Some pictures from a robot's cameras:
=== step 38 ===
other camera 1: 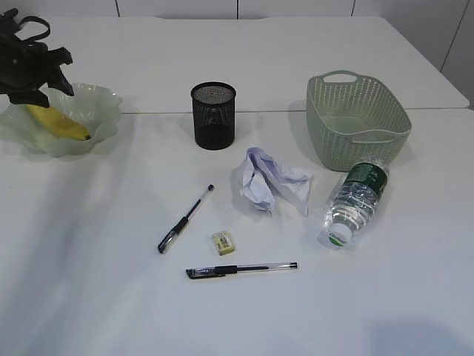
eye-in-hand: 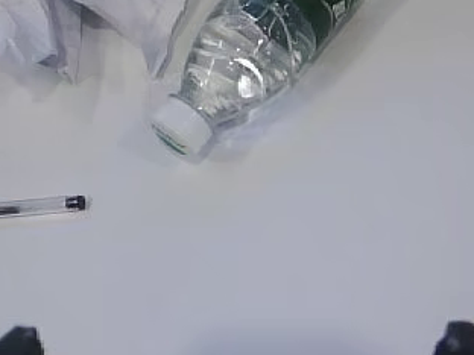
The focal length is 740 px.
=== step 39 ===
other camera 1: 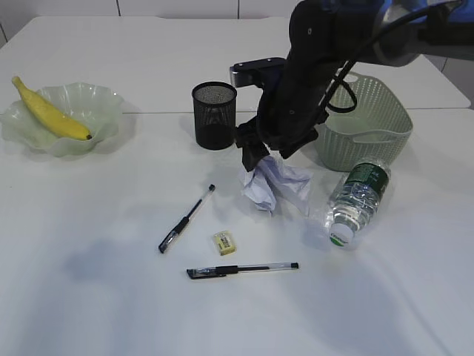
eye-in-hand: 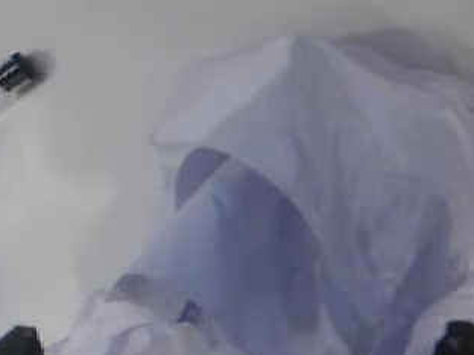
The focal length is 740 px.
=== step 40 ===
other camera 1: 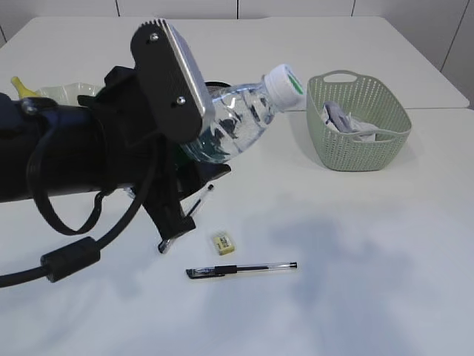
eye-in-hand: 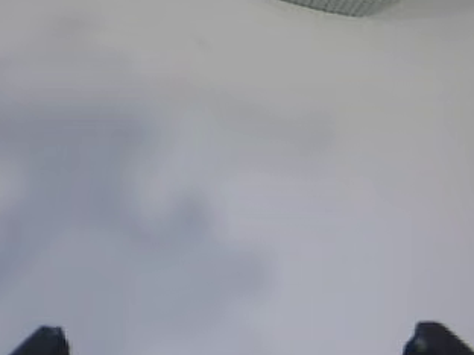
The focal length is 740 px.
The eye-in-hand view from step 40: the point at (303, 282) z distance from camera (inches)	16.8
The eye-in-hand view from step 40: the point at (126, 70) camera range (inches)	18.4
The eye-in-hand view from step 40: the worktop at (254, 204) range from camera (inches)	17.4
